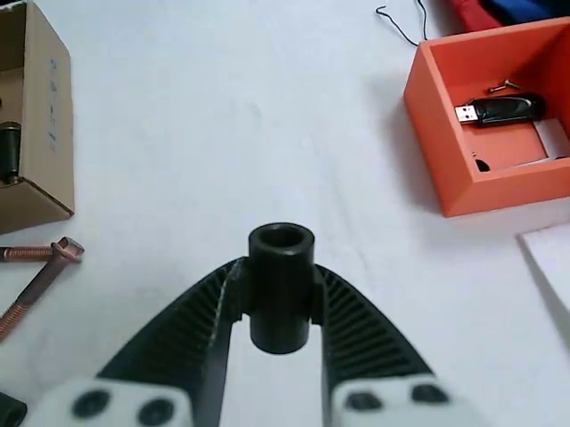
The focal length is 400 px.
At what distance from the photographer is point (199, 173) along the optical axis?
0.280m

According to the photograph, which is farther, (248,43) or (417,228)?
(248,43)

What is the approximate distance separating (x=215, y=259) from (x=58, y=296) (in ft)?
0.330

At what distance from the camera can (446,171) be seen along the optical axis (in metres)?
0.244

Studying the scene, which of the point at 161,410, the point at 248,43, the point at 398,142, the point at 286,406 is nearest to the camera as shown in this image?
the point at 161,410

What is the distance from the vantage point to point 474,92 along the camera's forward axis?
0.944ft

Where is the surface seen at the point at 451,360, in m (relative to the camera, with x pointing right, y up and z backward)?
(0.088, -0.082, -0.224)

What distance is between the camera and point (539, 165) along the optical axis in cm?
21.4

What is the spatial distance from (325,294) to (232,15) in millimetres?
294

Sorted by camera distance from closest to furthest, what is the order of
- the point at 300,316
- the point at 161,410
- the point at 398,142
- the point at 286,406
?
1. the point at 161,410
2. the point at 300,316
3. the point at 286,406
4. the point at 398,142

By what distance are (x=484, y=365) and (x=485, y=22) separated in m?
0.233

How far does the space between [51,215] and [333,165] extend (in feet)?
0.627

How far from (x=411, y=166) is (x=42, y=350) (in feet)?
0.848

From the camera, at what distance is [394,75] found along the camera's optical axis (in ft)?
0.993

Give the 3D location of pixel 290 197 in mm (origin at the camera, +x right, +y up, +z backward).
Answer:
(-2, 11, -269)

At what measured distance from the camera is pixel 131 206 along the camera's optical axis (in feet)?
0.897

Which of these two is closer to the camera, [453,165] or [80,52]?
[453,165]

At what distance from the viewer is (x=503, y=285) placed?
0.239 m

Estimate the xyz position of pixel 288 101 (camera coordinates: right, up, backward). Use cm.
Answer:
(-0.4, 8.3, -29.9)

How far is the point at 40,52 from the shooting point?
0.277 metres

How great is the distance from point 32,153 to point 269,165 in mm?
144

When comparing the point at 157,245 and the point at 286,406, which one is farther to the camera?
the point at 157,245

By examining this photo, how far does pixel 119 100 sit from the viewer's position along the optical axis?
0.309 meters
